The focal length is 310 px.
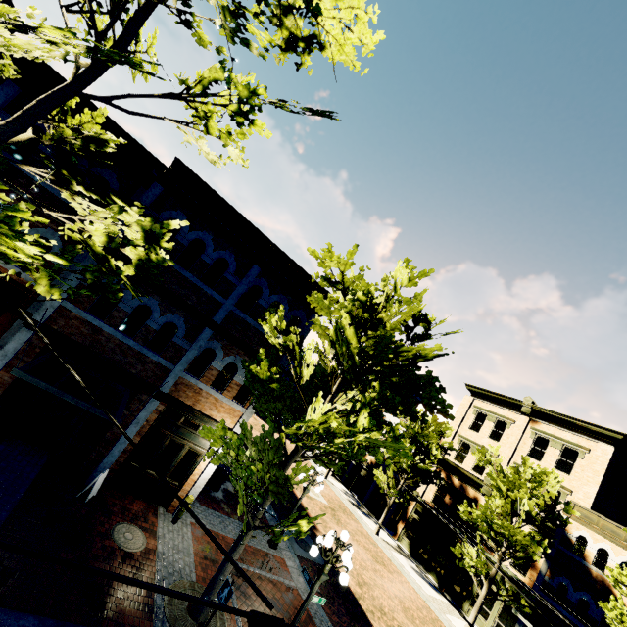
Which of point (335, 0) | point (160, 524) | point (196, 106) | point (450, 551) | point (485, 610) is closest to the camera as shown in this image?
point (196, 106)

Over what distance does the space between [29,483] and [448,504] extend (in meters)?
27.4

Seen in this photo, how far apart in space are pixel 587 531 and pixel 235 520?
20.3m

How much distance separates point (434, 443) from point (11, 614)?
78.8ft

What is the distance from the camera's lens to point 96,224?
19.6ft

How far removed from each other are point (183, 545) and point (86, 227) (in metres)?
9.76

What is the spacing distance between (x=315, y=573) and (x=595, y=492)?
1816 centimetres

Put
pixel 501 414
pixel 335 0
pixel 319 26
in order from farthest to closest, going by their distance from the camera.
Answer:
1. pixel 501 414
2. pixel 319 26
3. pixel 335 0

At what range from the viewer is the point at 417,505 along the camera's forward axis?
1062 inches

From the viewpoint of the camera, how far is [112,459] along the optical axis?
9867 millimetres

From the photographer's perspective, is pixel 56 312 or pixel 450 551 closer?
pixel 56 312

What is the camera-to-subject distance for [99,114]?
8852mm

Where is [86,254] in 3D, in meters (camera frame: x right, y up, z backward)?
(-7.01, 1.83, -9.69)

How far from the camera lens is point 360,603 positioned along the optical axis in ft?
44.9

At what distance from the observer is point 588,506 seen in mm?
19188

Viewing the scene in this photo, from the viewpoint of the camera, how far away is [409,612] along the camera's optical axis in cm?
1595

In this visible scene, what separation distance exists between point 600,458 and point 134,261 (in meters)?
27.9

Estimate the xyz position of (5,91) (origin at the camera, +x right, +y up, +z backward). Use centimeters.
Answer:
(-852, 613, -866)

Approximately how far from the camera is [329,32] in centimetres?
831

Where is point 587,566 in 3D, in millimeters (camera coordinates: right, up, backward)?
(15231, -14086, -17438)

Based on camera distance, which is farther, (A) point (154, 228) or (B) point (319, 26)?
(B) point (319, 26)

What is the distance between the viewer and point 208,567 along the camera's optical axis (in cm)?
970

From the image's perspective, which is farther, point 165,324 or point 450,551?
point 450,551
